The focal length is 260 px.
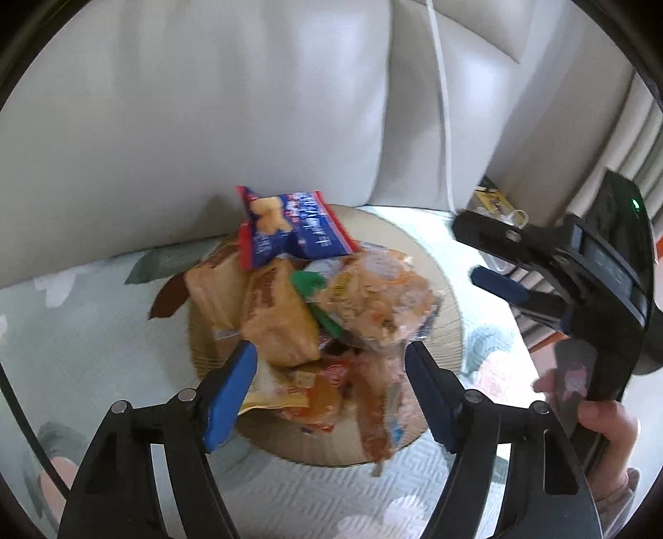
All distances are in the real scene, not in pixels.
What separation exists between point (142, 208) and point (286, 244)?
18.4 cm

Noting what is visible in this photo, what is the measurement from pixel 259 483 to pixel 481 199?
3.049 ft

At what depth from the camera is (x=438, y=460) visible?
224 millimetres

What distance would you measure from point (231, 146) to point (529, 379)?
0.553 meters

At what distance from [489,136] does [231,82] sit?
1.315 feet

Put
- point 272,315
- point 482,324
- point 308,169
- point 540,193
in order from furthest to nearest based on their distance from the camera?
1. point 540,193
2. point 482,324
3. point 308,169
4. point 272,315

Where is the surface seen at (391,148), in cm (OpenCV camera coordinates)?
(9.1, -19.3, 34.0)

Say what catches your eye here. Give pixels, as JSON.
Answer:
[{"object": "sofa cover", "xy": [83, 332]}, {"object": "tray", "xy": [446, 299]}]

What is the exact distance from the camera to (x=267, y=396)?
0.180 metres

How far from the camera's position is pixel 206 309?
0.683 feet

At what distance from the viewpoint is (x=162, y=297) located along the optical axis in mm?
260

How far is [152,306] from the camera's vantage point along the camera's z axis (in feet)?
0.823

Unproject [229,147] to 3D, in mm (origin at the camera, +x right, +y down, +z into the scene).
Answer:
(-108, -140, 234)

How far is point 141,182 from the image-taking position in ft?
0.684

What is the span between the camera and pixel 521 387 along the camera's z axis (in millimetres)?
307

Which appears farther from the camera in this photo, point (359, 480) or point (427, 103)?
point (427, 103)

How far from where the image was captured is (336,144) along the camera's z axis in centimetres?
29.1

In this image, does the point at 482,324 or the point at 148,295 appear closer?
the point at 148,295
